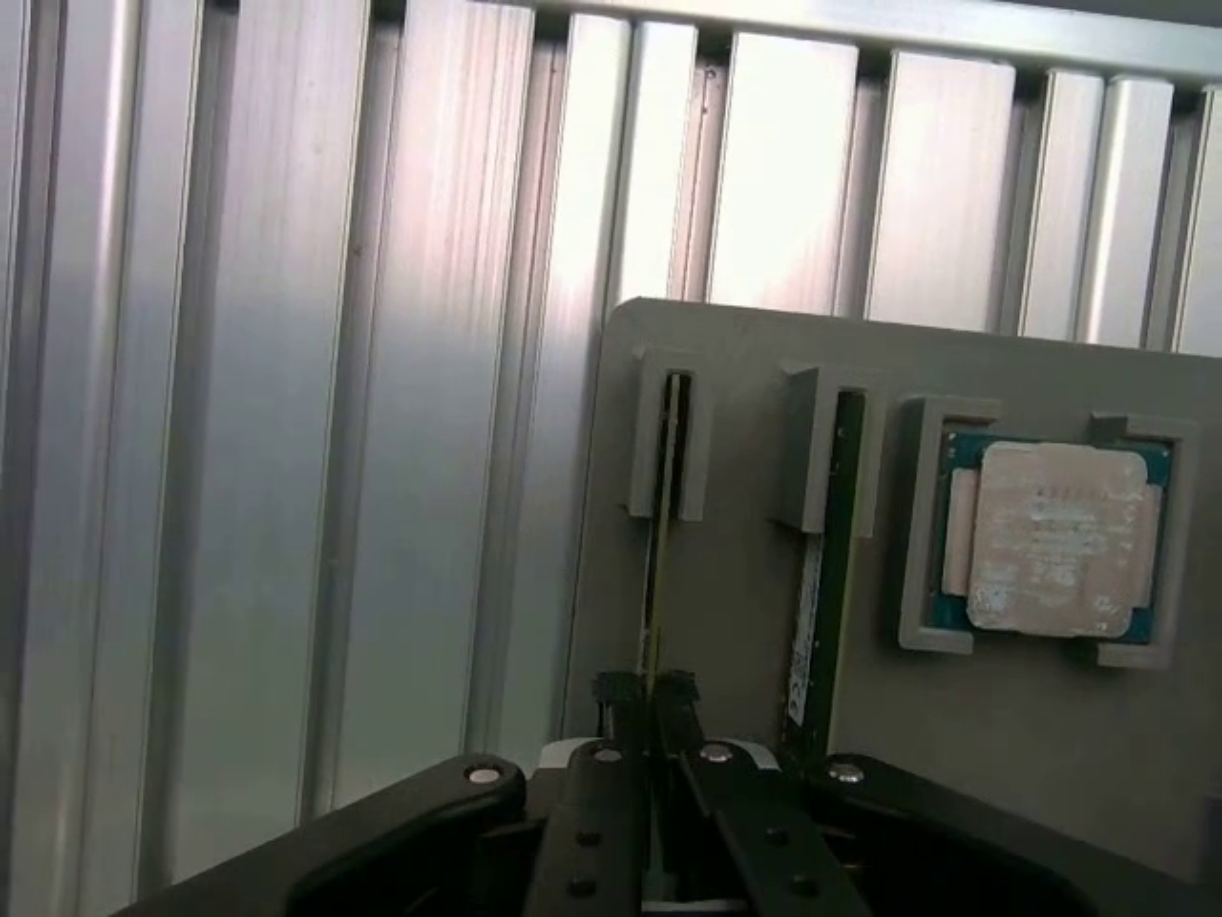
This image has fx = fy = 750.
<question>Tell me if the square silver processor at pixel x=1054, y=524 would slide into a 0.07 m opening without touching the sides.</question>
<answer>Yes.</answer>
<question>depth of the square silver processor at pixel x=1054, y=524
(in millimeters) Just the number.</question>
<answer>168</answer>
